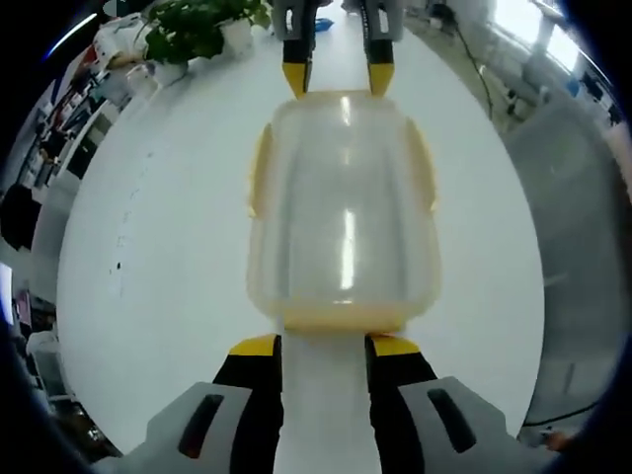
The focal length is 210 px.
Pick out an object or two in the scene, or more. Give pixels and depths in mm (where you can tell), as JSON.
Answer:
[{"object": "potted plant", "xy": [193, 28]}, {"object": "container", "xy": [344, 212], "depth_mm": 191}]

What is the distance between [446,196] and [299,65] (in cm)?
19.4

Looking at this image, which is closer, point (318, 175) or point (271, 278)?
point (271, 278)

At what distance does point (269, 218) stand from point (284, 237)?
2.6cm

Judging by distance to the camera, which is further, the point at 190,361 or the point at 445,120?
the point at 445,120

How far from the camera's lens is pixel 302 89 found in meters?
0.160

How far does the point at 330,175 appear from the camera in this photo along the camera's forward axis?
199mm

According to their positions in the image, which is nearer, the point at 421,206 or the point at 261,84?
the point at 421,206

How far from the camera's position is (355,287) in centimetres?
16.6

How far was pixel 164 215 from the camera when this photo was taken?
0.219 m

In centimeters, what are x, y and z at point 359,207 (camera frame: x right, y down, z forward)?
(3.5, -2.7, 19.1)

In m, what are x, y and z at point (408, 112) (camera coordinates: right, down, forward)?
(0.119, -0.174, 0.236)

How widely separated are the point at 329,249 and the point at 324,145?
110 millimetres

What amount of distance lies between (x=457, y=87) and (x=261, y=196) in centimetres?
41.0

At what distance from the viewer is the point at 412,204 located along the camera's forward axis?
18.7 centimetres

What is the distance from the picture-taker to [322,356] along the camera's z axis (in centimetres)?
15.6

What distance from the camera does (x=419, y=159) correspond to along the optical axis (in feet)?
0.657

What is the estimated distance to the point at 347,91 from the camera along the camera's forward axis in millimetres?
257
